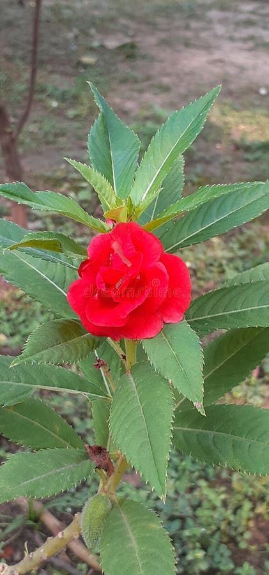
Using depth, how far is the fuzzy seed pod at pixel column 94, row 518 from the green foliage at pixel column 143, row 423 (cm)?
They're about 7.9 cm apart.
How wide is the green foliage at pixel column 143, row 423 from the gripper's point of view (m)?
About 0.021 m, judging by the image.
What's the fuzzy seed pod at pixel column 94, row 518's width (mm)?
The fuzzy seed pod at pixel column 94, row 518: about 10 mm.
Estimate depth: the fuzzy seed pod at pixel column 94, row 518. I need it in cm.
I'd say 36.0 cm.
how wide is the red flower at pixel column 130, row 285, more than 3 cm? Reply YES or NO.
YES
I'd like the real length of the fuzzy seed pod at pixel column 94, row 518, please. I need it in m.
About 0.022 m.
